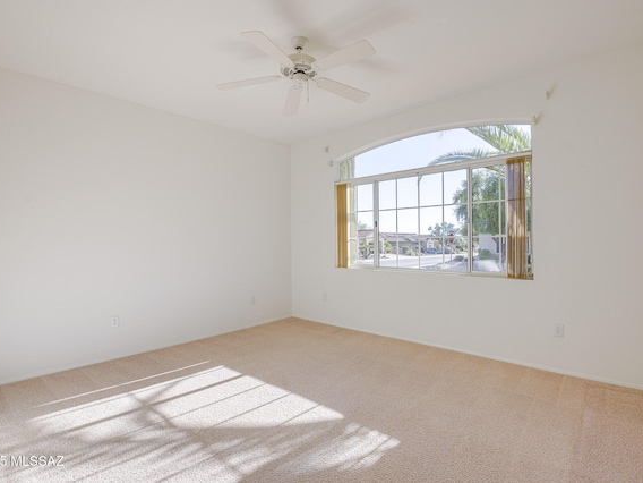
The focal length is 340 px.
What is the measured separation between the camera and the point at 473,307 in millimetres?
3584

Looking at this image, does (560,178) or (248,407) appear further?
(560,178)

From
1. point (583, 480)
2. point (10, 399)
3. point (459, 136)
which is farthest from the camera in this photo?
point (459, 136)

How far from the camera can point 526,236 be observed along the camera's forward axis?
3.28 meters

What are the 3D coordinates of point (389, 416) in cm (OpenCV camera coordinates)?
(48, 122, 236)

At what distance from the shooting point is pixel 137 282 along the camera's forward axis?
12.5 feet

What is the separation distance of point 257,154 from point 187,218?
4.78ft

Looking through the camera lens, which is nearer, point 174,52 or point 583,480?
point 583,480

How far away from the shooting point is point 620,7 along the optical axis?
7.31 ft

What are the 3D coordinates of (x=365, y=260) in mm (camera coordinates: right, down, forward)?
(622, 263, 4783)

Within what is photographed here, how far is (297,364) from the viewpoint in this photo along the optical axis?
11.1 feet

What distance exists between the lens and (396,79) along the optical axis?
3266 mm

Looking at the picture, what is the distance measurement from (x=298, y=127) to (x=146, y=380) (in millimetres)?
3458

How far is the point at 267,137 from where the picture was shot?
5073mm

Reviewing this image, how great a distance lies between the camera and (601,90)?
9.28ft

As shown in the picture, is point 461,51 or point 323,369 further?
point 323,369

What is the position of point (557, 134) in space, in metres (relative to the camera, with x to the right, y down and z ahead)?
(2.15, -0.98, 3.04)

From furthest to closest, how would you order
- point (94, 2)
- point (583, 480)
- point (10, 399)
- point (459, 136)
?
point (459, 136), point (10, 399), point (94, 2), point (583, 480)

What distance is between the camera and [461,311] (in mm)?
3673

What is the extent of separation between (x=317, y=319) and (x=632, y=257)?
12.1ft

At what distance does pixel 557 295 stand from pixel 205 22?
3.66 metres

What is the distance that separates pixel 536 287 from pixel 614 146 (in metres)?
1.35

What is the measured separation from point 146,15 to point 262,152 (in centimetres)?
279
